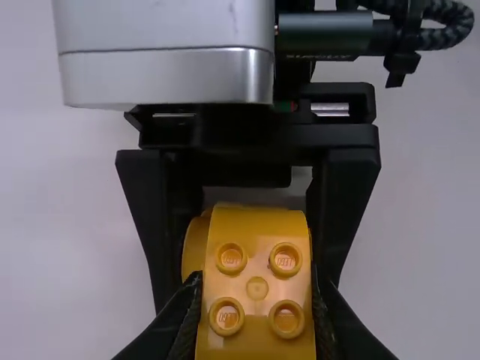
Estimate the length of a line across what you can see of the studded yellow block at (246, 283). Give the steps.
True span ≈ 3.2 cm
Endpoints: (204, 285), (311, 280)
Span in pixels = sqrt((311 - 204)^2 + (285 - 280)^2) = 107 px
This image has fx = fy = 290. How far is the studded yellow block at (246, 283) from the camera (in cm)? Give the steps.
Distance = focal length * true span / span in pixels = 290 * 3.2 / 107 = 8.7 cm
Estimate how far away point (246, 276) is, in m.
0.087
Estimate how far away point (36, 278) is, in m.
0.153
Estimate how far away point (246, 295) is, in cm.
8.4
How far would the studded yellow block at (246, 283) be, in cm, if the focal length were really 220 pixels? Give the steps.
Distance = focal length * true span / span in pixels = 220 * 3.2 / 107 = 6.6 cm
